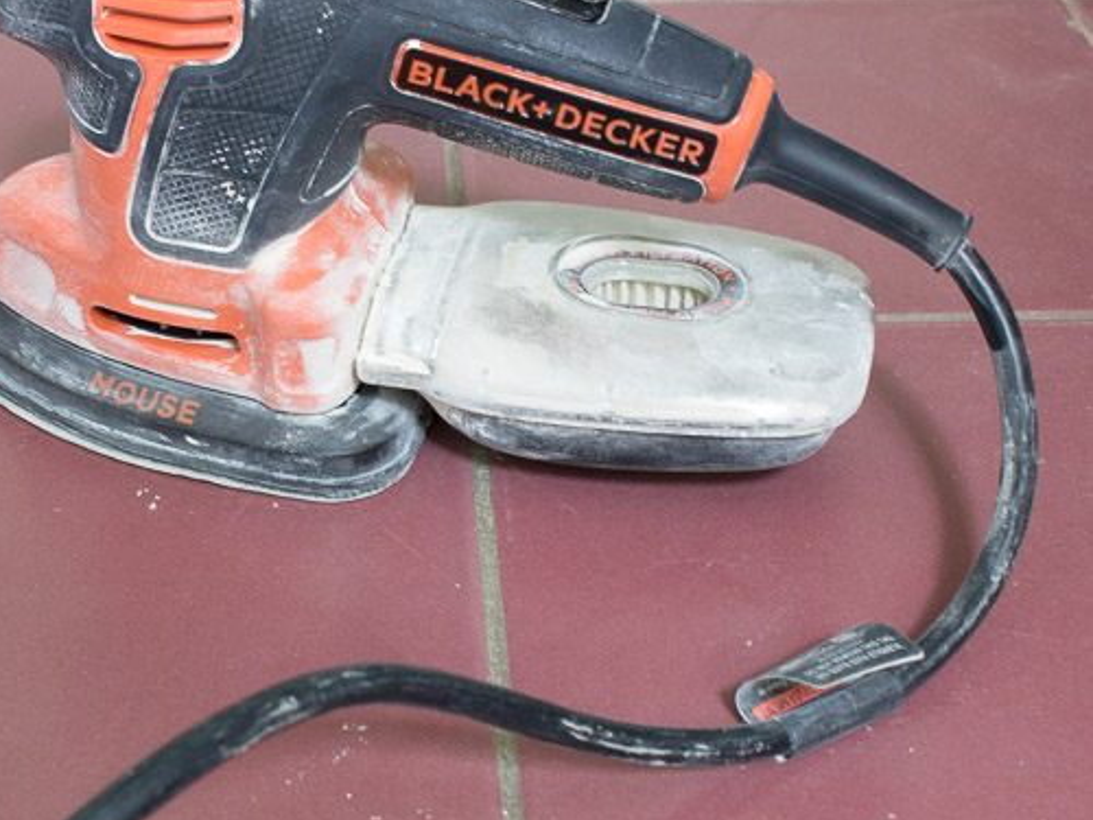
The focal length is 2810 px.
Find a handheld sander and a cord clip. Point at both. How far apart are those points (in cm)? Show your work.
Handheld sander: pixel (392, 294), depth ~ 66.0 cm
Cord clip: pixel (825, 670), depth ~ 60.3 cm
Difference in the image plane ~ 12.5 cm
Depth difference = 66.0 - 60.3 = 5.7 cm
Total distance = sqrt(difference in the image plane**2 + depth difference**2) = sqrt(12.5**2 + 5.7**2) = 13.7 cm
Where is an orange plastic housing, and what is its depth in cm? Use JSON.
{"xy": [186, 298], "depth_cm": 65.6}
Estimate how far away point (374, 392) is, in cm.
67.0
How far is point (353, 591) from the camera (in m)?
0.636
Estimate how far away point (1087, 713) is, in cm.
60.4
